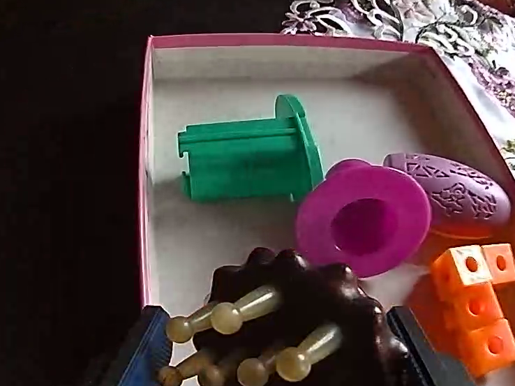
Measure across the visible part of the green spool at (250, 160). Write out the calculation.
True span ≈ 6.3 cm
Edges: (182, 183), (314, 139)
Span in pixels = √((314 - 182)² + (183 - 139)²) = 139 px
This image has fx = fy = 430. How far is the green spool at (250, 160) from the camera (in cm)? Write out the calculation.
Depth = focal length × true span / span in pixels = 430 × 6.3 / 139 = 19.5 cm
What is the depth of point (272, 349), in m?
0.094
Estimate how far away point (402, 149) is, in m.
0.247
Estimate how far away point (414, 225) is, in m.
0.176
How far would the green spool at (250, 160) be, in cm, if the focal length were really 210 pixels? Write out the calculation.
Depth = focal length × true span / span in pixels = 210 × 6.3 / 139 = 9.5 cm
